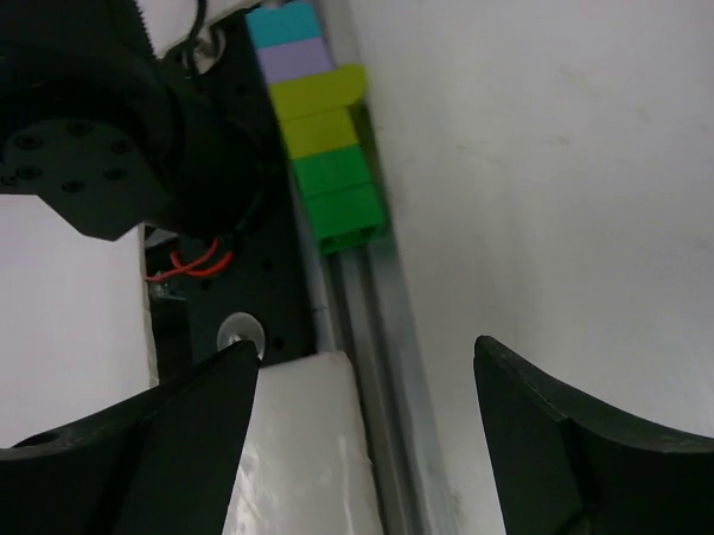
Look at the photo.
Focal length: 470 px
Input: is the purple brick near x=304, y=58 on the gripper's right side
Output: no
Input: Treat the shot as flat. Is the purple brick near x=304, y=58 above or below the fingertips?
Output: above
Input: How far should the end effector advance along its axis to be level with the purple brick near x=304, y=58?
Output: about 5.7 inches
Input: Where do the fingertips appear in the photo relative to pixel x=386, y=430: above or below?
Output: above
